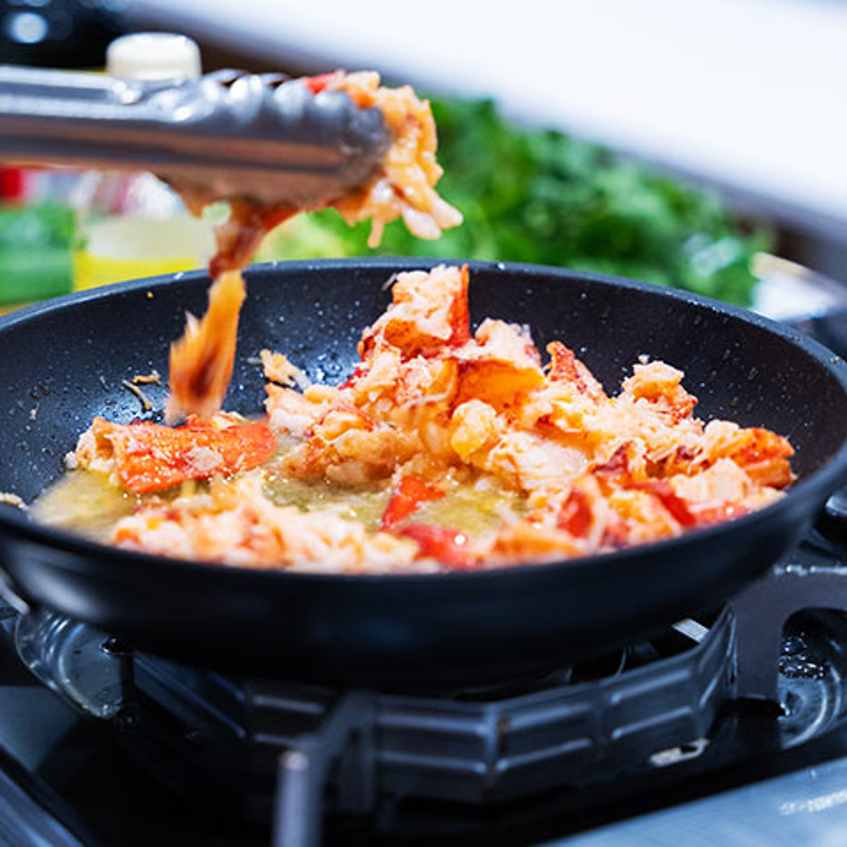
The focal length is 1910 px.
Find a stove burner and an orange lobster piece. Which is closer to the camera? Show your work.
Stove burner: pixel (392, 727), depth ≈ 45.0 cm
Orange lobster piece: pixel (180, 450), depth ≈ 55.8 cm
Depths: 45.0 < 55.8
Closer to the camera: stove burner
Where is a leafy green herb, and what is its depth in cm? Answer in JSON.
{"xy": [554, 212], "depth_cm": 91.8}
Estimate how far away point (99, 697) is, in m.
0.502
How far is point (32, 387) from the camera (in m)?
0.555
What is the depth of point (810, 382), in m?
0.526
